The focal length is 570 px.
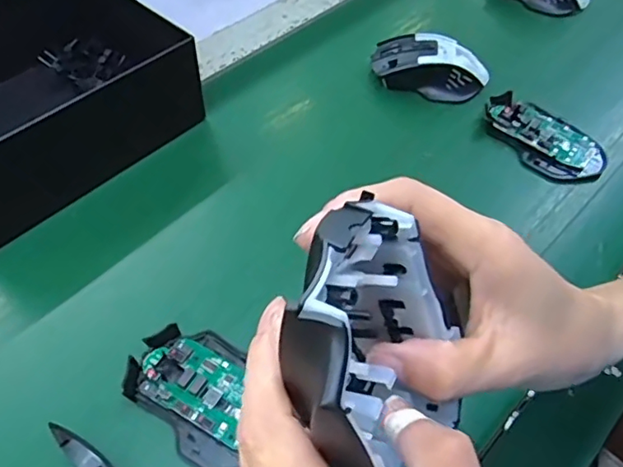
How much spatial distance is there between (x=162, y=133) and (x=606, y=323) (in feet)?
1.281

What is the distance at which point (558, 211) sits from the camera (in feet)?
1.571

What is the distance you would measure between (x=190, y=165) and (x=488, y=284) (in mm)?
372

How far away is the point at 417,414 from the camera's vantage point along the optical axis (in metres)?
0.182

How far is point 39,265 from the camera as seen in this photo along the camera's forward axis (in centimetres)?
45.6

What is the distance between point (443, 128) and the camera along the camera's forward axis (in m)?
0.552

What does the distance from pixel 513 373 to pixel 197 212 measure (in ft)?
1.078

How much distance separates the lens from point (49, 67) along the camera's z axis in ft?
1.822

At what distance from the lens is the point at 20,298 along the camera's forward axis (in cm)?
43.9

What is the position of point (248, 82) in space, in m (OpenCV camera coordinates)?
(-0.065, -0.154, 0.577)

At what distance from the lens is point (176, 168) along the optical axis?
51.8 centimetres

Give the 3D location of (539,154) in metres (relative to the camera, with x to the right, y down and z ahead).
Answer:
(0.205, -0.071, 0.510)

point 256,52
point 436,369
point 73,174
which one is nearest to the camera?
point 436,369

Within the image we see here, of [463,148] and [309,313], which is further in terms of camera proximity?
[463,148]

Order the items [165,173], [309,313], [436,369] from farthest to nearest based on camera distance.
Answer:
[165,173], [436,369], [309,313]

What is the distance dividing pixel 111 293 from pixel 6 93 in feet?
0.830

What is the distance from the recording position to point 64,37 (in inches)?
21.92

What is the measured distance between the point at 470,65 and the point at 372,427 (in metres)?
0.461

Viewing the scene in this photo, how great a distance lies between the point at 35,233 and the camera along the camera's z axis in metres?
0.464

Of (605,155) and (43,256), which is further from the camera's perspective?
(605,155)

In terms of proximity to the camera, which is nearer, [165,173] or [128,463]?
[128,463]

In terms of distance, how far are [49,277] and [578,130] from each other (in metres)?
0.486

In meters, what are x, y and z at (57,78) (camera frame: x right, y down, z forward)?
(-0.242, -0.148, 0.535)
